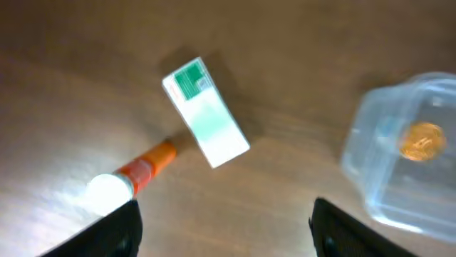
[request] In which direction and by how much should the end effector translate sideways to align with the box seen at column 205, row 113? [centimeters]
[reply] 2.8 centimeters to the left
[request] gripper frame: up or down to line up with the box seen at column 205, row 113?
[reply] down
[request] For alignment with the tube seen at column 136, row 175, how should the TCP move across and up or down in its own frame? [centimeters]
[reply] 8.3 centimeters to the left, then 5.7 centimeters down
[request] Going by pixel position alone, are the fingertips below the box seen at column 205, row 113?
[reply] yes
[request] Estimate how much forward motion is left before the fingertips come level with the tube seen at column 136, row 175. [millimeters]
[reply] approximately 98 millimeters
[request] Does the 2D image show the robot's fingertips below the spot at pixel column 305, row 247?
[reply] no
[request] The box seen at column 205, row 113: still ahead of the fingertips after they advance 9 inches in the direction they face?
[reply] no
